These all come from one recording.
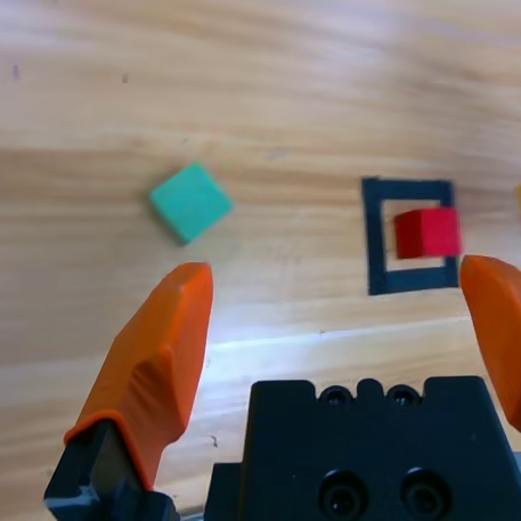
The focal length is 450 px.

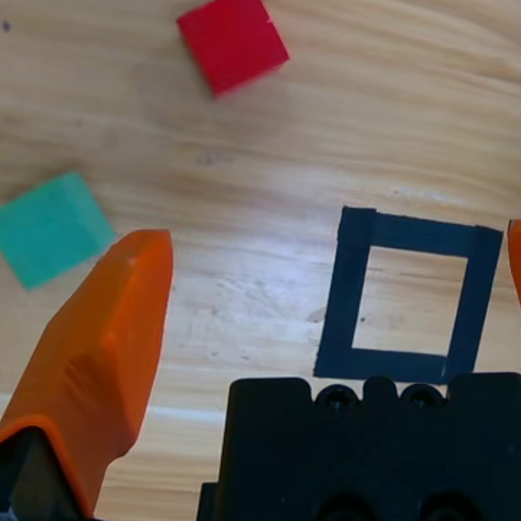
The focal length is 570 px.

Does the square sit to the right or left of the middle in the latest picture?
left
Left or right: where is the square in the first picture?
right
